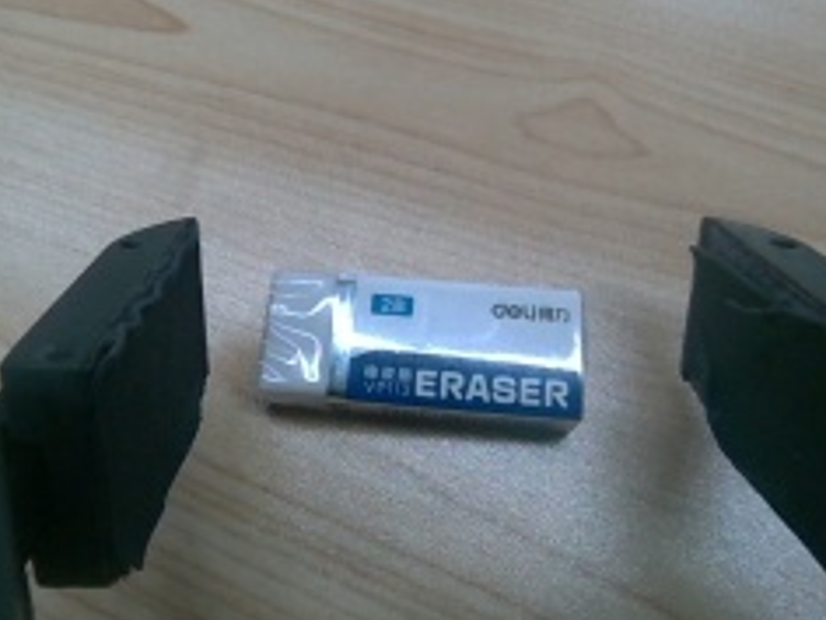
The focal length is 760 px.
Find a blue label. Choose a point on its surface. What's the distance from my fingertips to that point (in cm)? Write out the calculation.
Where the fingertips would meet: at (440, 267), depth ~ 11.2 cm
Blue label: at (411, 380), depth ~ 10.0 cm
Ahead = object depth - fingertip depth = 10.0 - 11.2 = -1.2 cm
Right of the fingertips ~ -0.5 cm
Down from the fingertips ~ 1.4 cm
Total distance = sqrt(ahead**2 + right**2 + down**2) = sqrt((-1.2)**2 + (-0.5)**2 + 1.4**2) = 1.9 cm
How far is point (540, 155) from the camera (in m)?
0.13
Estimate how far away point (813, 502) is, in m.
0.07
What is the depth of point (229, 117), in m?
0.13
